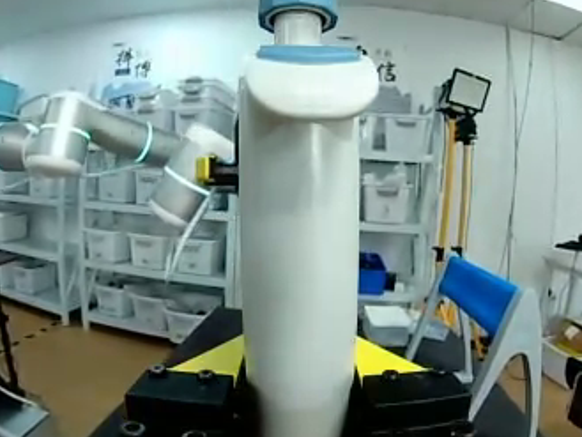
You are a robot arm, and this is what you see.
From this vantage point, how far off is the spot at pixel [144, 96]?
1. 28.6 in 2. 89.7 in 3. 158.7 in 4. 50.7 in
2.
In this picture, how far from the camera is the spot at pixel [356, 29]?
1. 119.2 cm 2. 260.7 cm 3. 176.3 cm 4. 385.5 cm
2.
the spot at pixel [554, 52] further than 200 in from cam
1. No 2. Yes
1.
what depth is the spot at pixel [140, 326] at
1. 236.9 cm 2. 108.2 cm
1.
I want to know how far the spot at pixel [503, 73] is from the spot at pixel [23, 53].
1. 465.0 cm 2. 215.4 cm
1.
